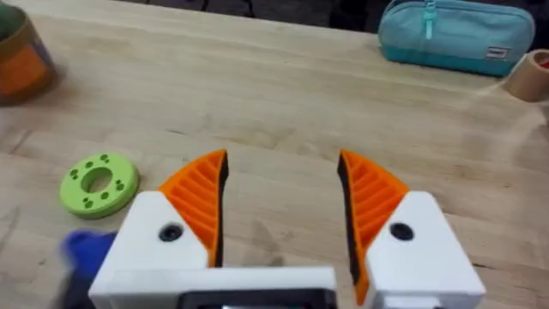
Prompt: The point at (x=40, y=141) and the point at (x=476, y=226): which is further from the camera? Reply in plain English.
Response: That's the point at (x=40, y=141).

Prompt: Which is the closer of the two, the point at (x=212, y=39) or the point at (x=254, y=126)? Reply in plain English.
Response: The point at (x=254, y=126) is nearer.

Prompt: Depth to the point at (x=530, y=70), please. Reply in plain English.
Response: About 41.9 cm from the camera.

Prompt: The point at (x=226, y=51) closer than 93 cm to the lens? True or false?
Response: True.

